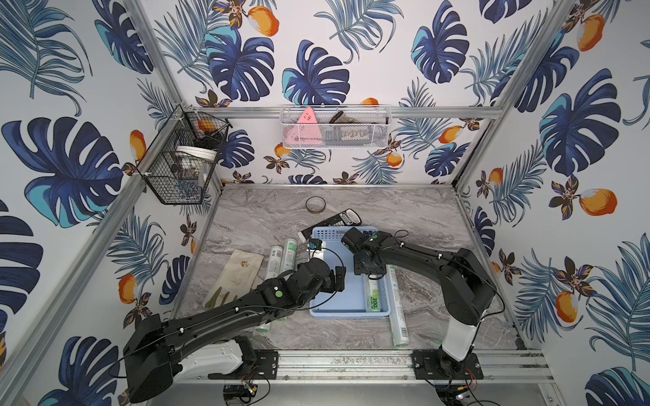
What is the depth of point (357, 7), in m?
0.729
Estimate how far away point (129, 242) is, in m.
0.707
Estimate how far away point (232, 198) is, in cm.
119.5
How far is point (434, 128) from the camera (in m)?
1.042
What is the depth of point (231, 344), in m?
0.637
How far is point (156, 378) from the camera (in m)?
0.404
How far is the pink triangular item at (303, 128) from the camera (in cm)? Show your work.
Actual size ≈ 12.2 cm
Edge pixels: (303, 111), (303, 146)
Size in the image = 146 - 111 = 35 px
Focal length ≈ 250 px
Depth = focal length × actual size / size in the image = 250 × 12.2 / 35 = 87.1 cm
